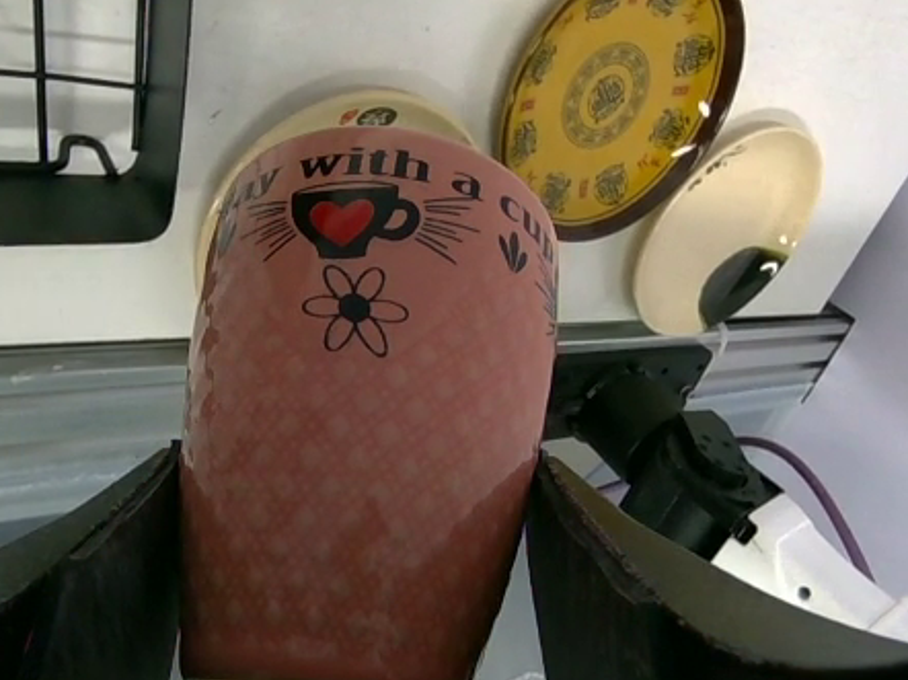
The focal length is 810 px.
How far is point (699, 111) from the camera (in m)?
0.440
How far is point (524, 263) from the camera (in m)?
0.136
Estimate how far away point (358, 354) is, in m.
0.117
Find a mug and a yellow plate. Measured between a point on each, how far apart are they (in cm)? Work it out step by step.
Mug: at (372, 346), depth ≈ 11.7 cm
Yellow plate: at (625, 87), depth ≈ 41.2 cm
Difference in the image plane ≈ 18.7 cm
Depth difference = 41.2 - 11.7 = 29.5 cm
Distance = sqrt(difference in the image plane^2 + depth difference^2) = sqrt(18.7^2 + 29.5^2) = 34.9 cm
